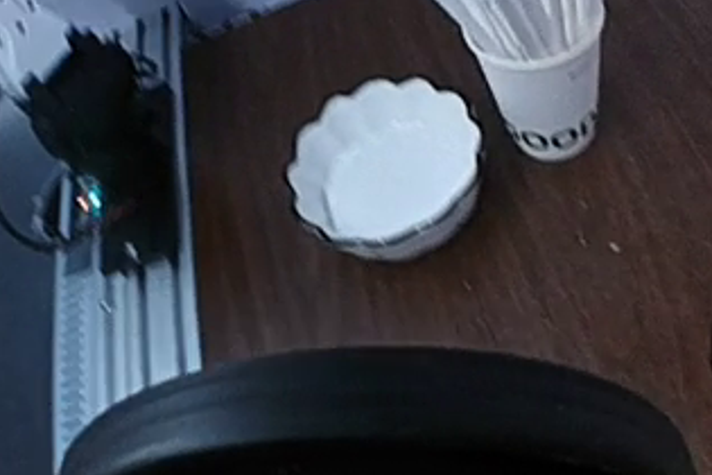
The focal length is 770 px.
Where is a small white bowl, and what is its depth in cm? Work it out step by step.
Location: (387, 161)
Edge pixels: (288, 168), (478, 168)
Span in pixels = 478 − 288 = 190 px
Physical span ≈ 13.4 cm
Distance from the camera = focal length × physical span ÷ span in pixels = 770 × 13.4 ÷ 190 = 54.3 cm
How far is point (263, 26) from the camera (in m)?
0.701
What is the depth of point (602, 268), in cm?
47.0
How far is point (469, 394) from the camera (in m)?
0.061
